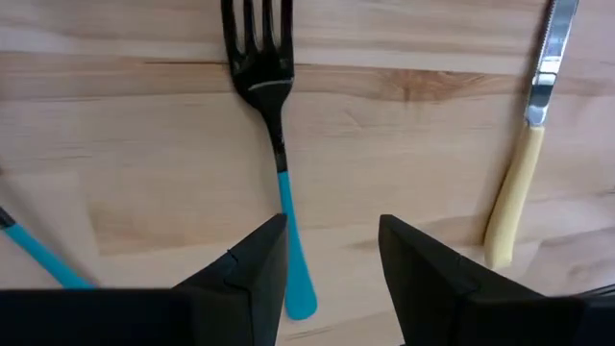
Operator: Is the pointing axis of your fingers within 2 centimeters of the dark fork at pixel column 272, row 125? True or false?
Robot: false
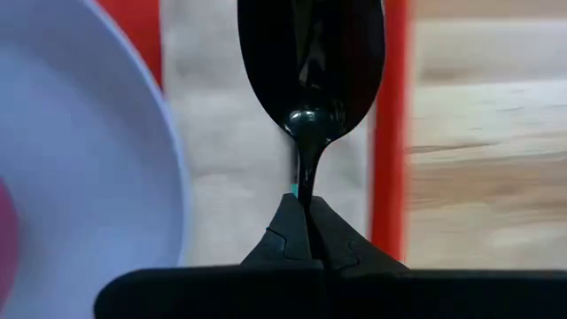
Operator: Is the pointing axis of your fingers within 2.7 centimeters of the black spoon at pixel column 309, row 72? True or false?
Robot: false
